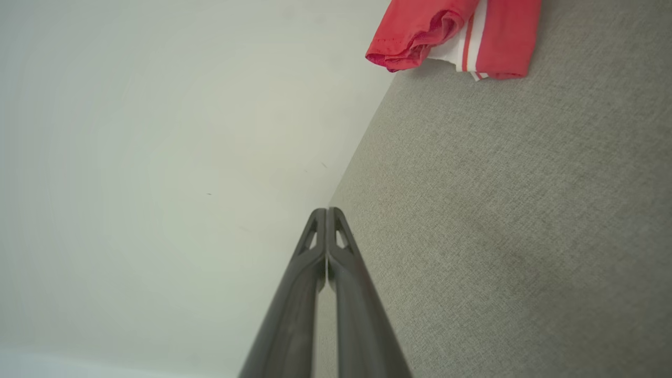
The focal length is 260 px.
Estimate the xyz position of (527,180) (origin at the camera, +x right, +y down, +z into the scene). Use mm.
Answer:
(121, -17, 159)

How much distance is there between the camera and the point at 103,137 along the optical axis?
1.472 ft

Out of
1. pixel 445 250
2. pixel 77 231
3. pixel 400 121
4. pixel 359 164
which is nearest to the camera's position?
pixel 445 250

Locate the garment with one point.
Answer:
(446, 26)

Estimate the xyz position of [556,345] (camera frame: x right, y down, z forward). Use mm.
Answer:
(110, 68, 122)

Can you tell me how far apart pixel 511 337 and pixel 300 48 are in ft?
1.728

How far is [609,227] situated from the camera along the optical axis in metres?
0.117

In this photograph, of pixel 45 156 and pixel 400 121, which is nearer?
pixel 400 121

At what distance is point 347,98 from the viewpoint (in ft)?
1.717

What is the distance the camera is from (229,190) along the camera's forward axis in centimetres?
54.3

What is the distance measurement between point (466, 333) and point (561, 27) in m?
0.218

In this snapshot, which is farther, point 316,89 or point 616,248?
point 316,89

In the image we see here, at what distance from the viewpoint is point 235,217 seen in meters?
0.568

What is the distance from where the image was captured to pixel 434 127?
0.860ft

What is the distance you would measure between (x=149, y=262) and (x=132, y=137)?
0.270m

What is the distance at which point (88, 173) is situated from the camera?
0.467m

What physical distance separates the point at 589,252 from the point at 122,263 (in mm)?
732

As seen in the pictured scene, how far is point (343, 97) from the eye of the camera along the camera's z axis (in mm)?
523
